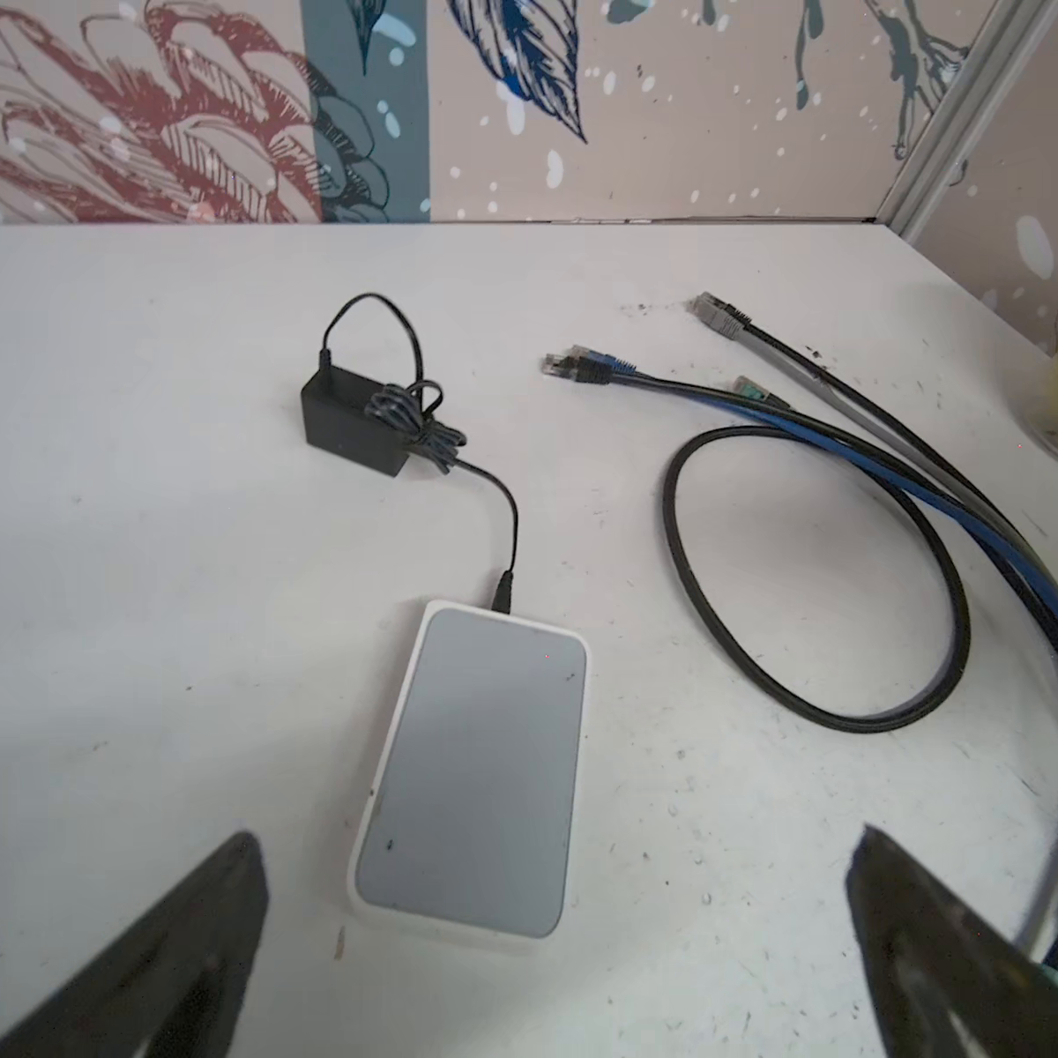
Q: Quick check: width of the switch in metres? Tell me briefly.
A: The real width of the switch is roughly 0.068 m.
